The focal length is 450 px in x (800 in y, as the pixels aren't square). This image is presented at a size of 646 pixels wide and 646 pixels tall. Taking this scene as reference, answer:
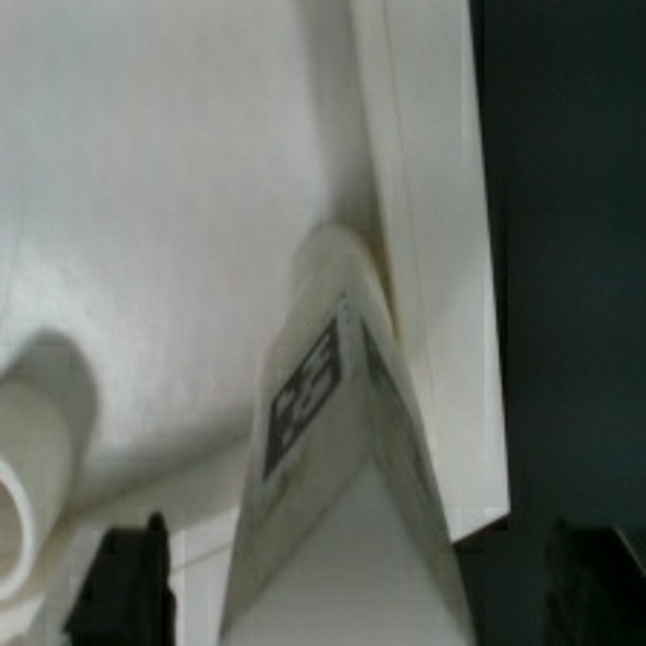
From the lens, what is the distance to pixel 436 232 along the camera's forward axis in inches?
4.91

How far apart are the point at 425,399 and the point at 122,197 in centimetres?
10.1

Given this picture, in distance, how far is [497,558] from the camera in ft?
0.599

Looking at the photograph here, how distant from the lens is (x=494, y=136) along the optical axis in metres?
0.149

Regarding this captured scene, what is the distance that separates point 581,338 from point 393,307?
3.14 inches

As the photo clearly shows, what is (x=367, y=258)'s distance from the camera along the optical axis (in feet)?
0.475

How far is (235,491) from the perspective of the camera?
0.483 feet

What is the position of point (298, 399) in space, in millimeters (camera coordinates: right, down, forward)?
(-6, 10, 96)

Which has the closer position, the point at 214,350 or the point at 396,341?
the point at 396,341

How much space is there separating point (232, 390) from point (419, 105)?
8.5 centimetres

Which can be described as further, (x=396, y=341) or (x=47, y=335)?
(x=47, y=335)

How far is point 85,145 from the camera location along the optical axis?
14.2 cm

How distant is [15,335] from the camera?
6.04 inches

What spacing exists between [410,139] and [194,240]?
0.073m

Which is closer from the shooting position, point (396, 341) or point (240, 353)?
point (396, 341)

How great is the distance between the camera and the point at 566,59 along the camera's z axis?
0.146 meters

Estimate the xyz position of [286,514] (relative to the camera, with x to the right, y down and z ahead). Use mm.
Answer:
(-7, 18, 75)

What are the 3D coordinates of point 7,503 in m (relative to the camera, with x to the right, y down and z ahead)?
(-0.110, 0.036, 0.157)

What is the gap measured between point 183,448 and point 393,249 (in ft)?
0.289

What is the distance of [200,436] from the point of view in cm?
16.4
